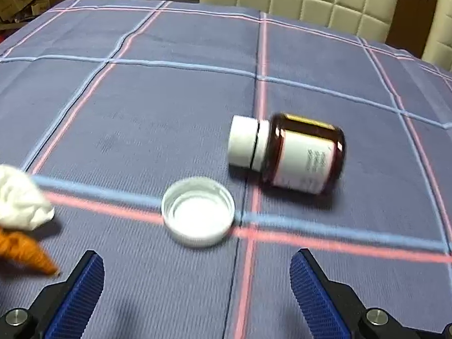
Query: If a card slides sideways across the lens and the brown pill bottle @ (x=290, y=155) is still visible after the loose white cap @ (x=198, y=212) is hidden, which side did the card come from, left or right?
Result: left
Query: For an observer opposite the camera and looking at it, does the brown pill bottle @ (x=290, y=155) appear to the left of the tissue @ (x=3, y=194)?
Result: yes
Query: If the tissue @ (x=3, y=194) were pushed to the right in the image, would it end up nearer the photo's centre?
Result: yes
